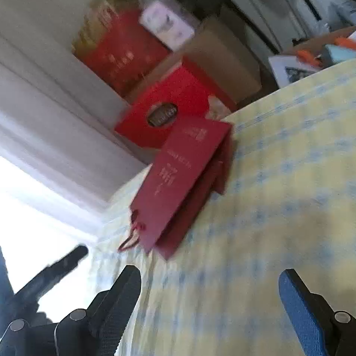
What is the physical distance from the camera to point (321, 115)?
0.192 meters

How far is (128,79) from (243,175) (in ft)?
1.926

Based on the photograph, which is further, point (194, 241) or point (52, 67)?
point (52, 67)

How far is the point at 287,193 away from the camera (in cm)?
17.9

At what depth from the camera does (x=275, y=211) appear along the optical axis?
0.582 ft

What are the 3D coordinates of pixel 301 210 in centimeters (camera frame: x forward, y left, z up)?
(15.9, -9.6, -2.4)

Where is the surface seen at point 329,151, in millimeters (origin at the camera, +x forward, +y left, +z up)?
(165, -128, 27)

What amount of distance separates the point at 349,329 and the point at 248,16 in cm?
99.9

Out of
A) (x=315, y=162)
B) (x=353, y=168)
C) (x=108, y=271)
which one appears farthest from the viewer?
(x=108, y=271)

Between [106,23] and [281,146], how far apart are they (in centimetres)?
62.6

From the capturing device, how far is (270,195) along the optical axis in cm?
19.1

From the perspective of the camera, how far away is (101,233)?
48.4cm

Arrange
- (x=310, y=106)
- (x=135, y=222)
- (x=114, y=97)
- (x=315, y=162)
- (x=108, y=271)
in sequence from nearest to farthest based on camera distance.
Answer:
(x=315, y=162) → (x=310, y=106) → (x=135, y=222) → (x=108, y=271) → (x=114, y=97)

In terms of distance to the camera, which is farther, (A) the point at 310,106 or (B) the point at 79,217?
(B) the point at 79,217

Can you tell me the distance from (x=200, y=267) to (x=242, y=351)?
0.304 feet

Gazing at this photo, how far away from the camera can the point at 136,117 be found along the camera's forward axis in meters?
0.667

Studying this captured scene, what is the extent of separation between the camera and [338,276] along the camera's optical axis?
0.356 ft

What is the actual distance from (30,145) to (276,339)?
0.589 metres

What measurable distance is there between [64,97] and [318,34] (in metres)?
0.928

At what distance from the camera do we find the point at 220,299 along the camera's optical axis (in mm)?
169

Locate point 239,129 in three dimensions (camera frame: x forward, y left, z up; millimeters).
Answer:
(284, -77, 64)

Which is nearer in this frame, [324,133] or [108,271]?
[324,133]

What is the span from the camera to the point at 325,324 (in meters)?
0.055
